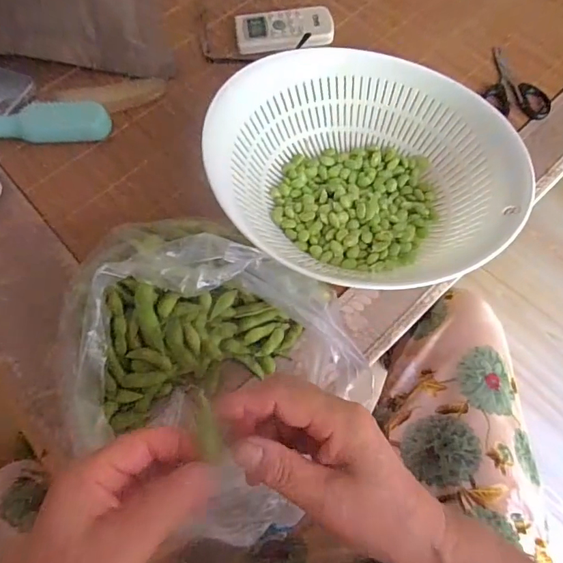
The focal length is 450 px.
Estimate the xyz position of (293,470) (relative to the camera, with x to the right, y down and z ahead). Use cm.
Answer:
(0.6, 10.1, 23.8)

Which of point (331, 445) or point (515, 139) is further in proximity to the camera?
point (515, 139)

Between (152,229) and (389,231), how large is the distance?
0.22 metres

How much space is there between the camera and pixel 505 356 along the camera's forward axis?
0.45 metres

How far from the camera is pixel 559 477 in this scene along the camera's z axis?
0.84 metres

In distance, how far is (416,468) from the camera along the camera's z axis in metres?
0.43

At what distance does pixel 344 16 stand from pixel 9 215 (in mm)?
498

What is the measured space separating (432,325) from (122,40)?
518mm

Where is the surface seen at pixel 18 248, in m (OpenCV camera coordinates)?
(-0.275, -0.034, 0.481)

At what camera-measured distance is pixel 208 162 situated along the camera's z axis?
0.40 m

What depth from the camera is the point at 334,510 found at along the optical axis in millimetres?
233

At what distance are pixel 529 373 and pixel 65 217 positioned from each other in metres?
0.90

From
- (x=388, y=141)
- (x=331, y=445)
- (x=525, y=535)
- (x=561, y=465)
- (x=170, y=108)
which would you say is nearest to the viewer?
(x=331, y=445)

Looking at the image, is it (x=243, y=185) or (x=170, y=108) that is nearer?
(x=243, y=185)

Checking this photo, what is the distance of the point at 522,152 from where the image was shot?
1.270ft

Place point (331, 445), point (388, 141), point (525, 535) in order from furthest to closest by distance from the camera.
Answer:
point (388, 141) → point (525, 535) → point (331, 445)

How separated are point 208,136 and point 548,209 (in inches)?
35.21

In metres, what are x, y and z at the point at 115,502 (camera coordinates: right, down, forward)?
(-0.088, 0.117, 0.240)

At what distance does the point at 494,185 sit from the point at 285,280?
0.21 meters

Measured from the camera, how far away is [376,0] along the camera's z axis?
63.3 cm

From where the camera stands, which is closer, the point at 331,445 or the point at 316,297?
the point at 331,445

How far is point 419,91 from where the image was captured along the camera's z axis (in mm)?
457

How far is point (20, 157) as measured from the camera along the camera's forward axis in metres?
0.53
